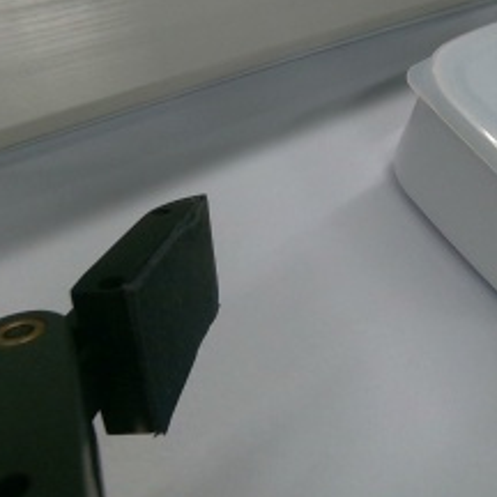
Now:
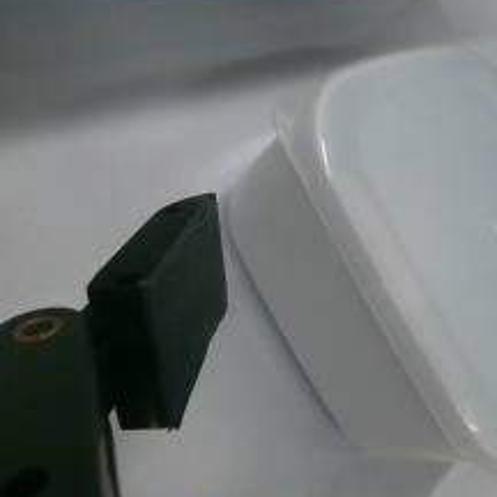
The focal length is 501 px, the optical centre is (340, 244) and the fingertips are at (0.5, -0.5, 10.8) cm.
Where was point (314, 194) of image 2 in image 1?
[451, 124]
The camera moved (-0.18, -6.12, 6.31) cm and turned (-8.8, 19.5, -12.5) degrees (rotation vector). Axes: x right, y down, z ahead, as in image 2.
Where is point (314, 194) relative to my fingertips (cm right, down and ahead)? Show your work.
In image 1: (451, 124)
Lens distortion: small
Corrected for the turn = (451, 124) rotated by (8.8, -19.5, 12.5) degrees = (313, 52)
Shift in y = 52 - 194 = -142 px
Pixels from centre = 52 - 244 = -192 px
Depth = (focal length × move down - pixels from centre × move ahead) / shift = (501 × (-6.12) - (-192) × 6.31) / (-142) = (-3066.12 - (-1211.52)) / (-142) = -1854.6 / (-142) = 13.1 cm
Right of the camera = (x - centre x) × depth / focal length = (314 - 340) × 13.1 / 501 = -0.7 cm
Down from the camera = (y - centre y) × depth / focal length = (194 - 244) × 13.1 / 501 = -1.3 cm
Offset = (right, down, depth) - fingertips = (-0.7, -1.3, 13.1) - (0.5, -0.5, 10.8) = (-1.2, -0.8, 2.3) cm
Between the fingers? no
